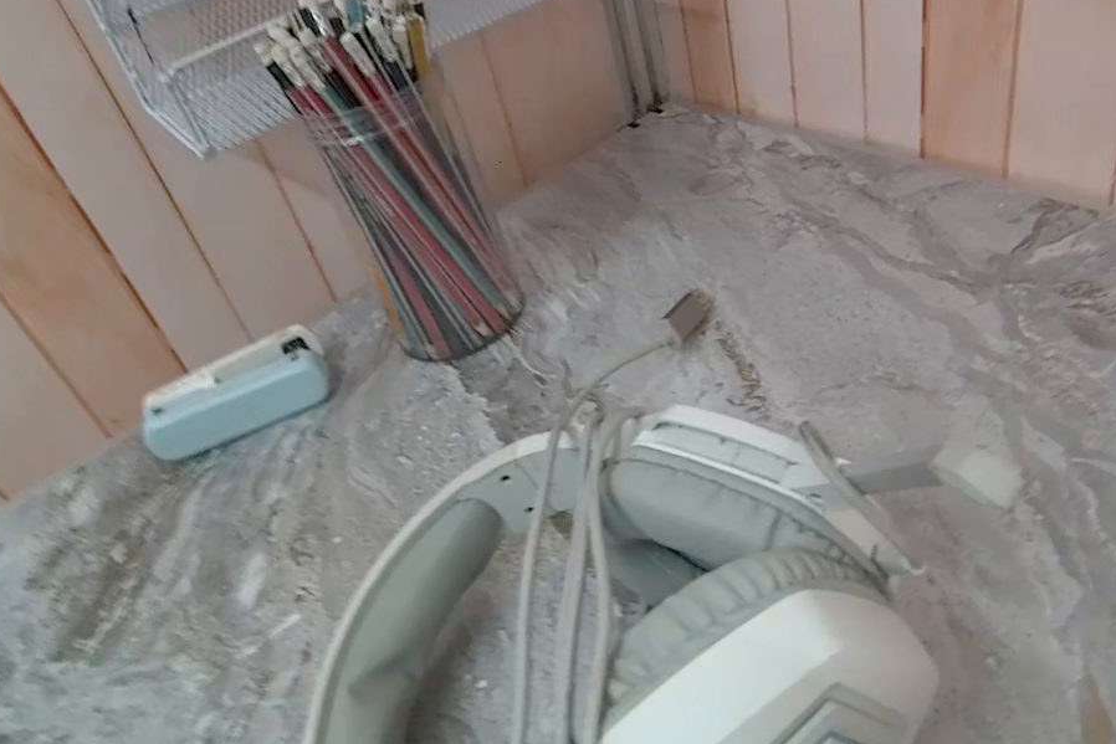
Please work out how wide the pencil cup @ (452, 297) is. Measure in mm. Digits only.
65
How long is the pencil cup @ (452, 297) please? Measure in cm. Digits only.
15.0
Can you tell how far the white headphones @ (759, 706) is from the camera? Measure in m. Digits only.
0.196
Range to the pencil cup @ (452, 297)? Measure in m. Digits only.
0.492
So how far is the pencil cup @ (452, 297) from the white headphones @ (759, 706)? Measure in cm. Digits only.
35.1
